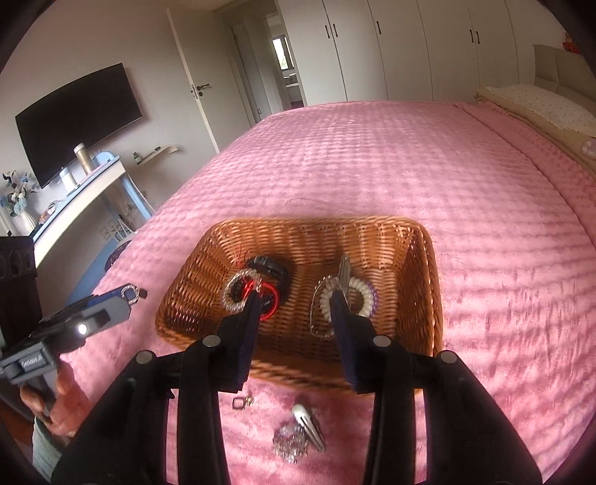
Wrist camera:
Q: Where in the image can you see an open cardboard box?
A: I can't see the open cardboard box here.
